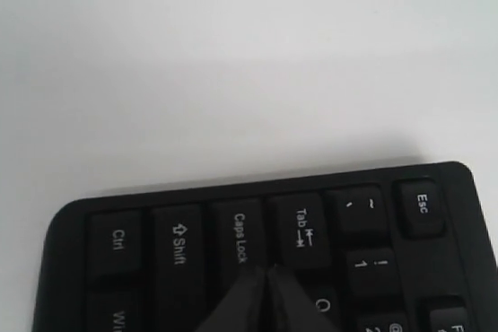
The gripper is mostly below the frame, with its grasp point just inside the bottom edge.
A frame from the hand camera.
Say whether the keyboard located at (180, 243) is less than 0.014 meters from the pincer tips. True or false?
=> False.
